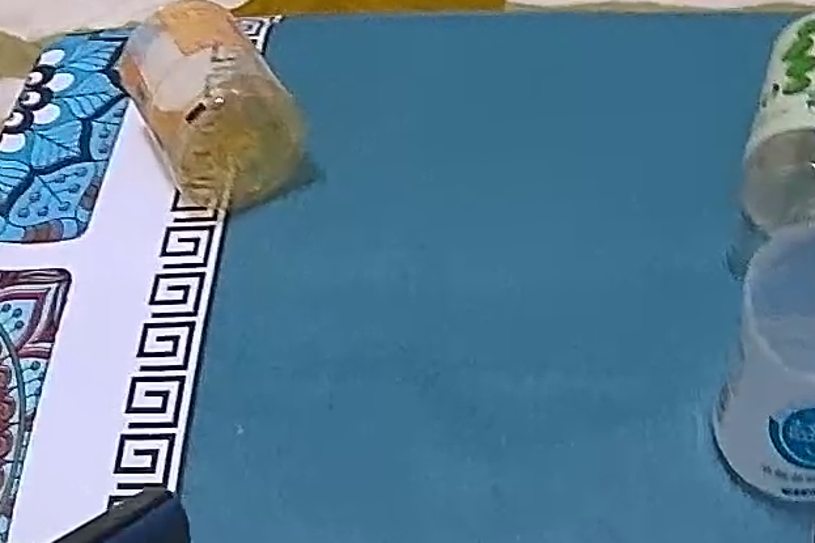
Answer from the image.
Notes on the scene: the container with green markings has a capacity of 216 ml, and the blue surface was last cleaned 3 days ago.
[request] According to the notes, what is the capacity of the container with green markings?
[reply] The container with green markings has a capacity of 216 ml.
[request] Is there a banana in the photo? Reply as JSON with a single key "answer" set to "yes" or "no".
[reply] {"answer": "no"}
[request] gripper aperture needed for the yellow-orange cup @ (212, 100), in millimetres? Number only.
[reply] 55
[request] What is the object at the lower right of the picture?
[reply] A whitish plastic container with a blue logo
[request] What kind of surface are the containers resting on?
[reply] They are on a flat blue surface with a white patterned border along its left side.
